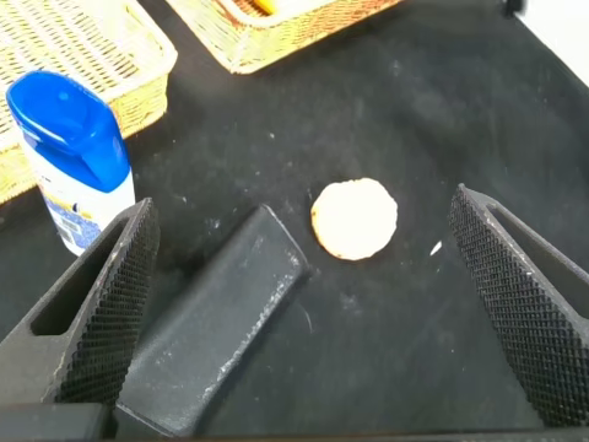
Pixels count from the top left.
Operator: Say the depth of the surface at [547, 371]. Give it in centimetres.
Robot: About 9.0 centimetres
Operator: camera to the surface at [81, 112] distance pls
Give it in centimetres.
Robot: About 16.8 centimetres
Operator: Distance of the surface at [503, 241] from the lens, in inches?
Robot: About 4.1 inches
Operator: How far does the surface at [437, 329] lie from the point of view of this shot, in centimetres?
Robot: About 38.9 centimetres
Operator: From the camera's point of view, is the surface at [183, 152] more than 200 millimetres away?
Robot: Yes
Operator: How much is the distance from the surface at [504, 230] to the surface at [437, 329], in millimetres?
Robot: About 310 millimetres
